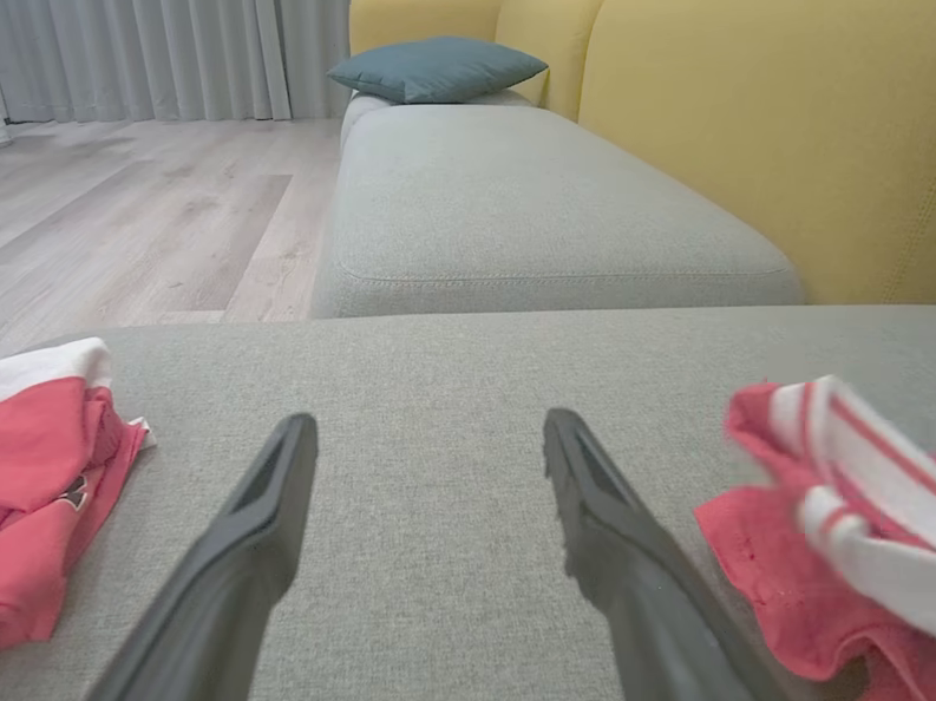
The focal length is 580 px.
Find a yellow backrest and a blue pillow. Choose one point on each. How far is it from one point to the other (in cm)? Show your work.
Yellow backrest: at (902, 90), depth ~ 56.3 cm
Blue pillow: at (445, 69), depth ~ 156.1 cm
Offset in the image plane ~ 70.3 cm
Depth offset = 156.1 - 56.3 = 99.8 cm
Total distance = sqrt(offset in the image plane**2 + depth offset**2) = sqrt(70.3**2 + 99.8**2) = 122.1 cm
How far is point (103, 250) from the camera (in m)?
1.591
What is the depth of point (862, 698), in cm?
16.9
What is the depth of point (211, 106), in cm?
342.6
